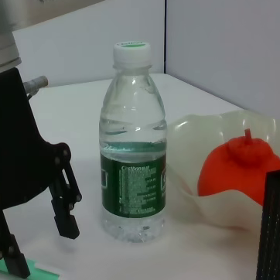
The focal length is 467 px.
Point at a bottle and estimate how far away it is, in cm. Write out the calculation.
Position in the image: (132, 142)
Edge pixels: (133, 42), (133, 241)
Size in the image = 241 − 42 = 199 px
Physical size ≈ 17.7 cm
Distance from the camera = focal length × physical size ÷ size in the image = 467 × 17.7 ÷ 199 = 41.5 cm
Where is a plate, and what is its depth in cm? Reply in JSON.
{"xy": [216, 133], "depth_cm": 55.6}
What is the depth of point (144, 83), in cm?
39.6
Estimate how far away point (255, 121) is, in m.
0.558
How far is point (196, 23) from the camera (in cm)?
84.3
